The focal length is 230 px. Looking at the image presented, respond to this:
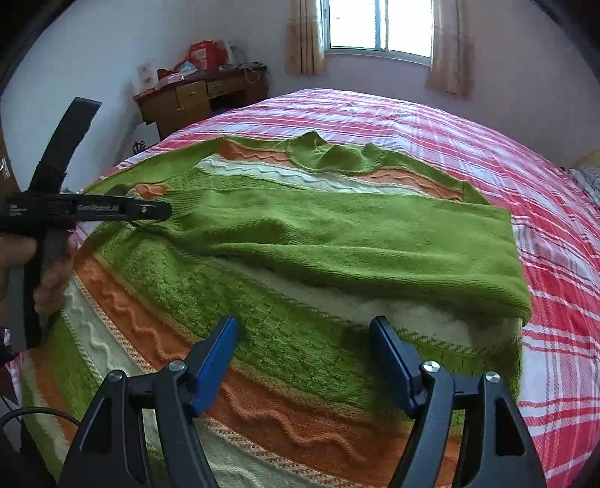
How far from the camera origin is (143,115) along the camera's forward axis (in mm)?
1302

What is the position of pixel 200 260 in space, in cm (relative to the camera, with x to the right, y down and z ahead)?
(-7.2, 0.1, 15.1)

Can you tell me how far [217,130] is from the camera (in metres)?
0.415

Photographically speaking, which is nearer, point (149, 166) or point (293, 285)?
point (293, 285)

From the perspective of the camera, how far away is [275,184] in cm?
23.4

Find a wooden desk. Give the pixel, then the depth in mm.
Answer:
(195, 98), 1250 mm

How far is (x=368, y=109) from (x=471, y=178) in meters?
0.474

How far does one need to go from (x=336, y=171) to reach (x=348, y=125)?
0.251 meters

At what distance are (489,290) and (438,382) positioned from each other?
0.080m

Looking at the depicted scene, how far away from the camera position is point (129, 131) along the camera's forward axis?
128.3cm

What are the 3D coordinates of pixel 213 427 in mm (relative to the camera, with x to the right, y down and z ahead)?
(-42, 81, 82)

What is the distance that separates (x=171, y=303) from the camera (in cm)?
13.0

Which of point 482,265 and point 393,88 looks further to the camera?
point 393,88

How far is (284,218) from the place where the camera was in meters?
0.171

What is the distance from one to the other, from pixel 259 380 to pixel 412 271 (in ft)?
0.356

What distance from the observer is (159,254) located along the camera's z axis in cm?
15.9

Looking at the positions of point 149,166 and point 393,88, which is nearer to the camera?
point 149,166

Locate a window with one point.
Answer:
[379, 26]

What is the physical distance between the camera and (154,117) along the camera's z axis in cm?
127.6
